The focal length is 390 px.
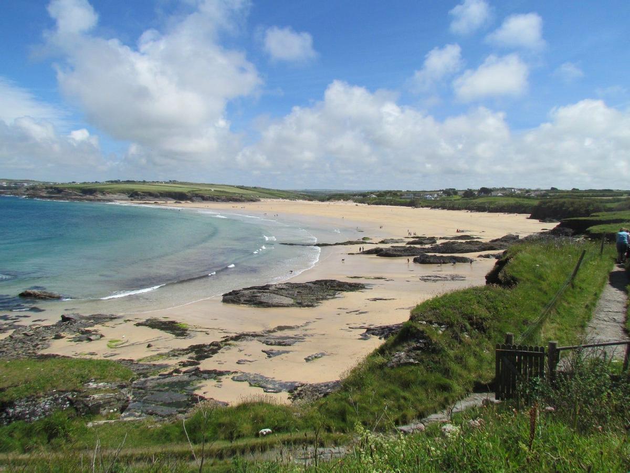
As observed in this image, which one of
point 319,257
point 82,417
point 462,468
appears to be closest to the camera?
point 462,468

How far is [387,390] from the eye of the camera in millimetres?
8727

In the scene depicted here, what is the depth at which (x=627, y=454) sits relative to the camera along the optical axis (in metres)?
3.85

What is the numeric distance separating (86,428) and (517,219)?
75724 mm

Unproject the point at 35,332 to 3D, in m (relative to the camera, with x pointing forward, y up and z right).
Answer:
(16.09, -4.00, -11.61)

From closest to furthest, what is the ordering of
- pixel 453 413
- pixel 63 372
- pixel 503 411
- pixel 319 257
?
pixel 503 411 < pixel 453 413 < pixel 63 372 < pixel 319 257

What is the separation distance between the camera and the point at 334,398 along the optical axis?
347 inches

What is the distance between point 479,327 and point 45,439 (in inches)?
406

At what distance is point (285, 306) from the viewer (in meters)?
20.2

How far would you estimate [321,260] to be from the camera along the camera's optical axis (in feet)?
114

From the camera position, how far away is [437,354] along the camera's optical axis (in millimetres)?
9609

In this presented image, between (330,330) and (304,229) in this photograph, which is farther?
(304,229)

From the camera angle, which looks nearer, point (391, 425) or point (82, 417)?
point (391, 425)

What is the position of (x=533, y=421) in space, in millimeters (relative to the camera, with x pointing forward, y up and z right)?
(3861, -1844, 2174)

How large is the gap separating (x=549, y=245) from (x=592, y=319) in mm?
8997

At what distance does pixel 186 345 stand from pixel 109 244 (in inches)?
1325

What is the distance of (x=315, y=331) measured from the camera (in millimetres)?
16203

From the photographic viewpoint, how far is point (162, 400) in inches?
388

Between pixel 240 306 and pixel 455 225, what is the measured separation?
51.0 metres

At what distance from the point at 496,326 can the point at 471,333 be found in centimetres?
88

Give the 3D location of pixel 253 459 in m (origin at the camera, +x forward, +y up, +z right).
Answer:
(5.62, -3.23, -0.89)

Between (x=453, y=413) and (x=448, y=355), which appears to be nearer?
(x=453, y=413)

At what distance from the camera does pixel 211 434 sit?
751 centimetres
